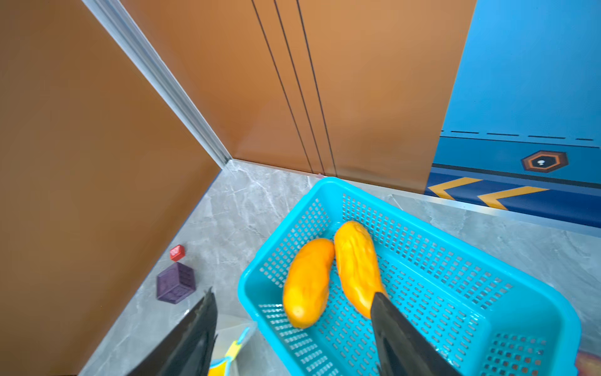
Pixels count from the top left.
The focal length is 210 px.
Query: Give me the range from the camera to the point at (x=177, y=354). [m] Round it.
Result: Maybe 0.06 metres.
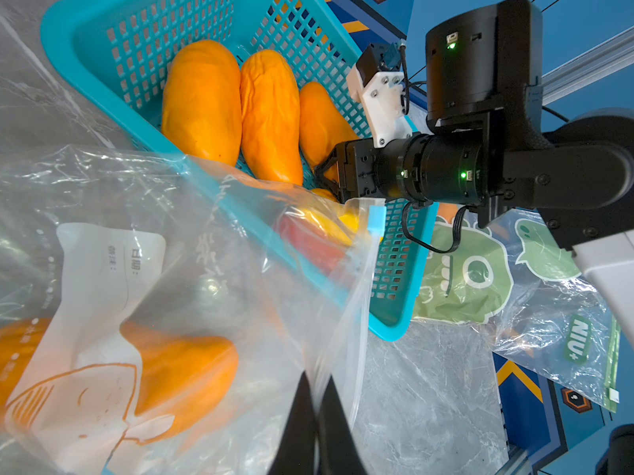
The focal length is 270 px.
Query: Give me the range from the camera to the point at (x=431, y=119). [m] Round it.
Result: Maybe 0.20 metres.
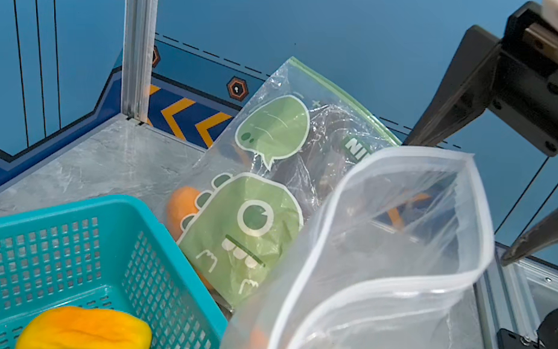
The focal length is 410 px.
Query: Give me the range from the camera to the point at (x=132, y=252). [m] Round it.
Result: Maybe 0.46 metres.
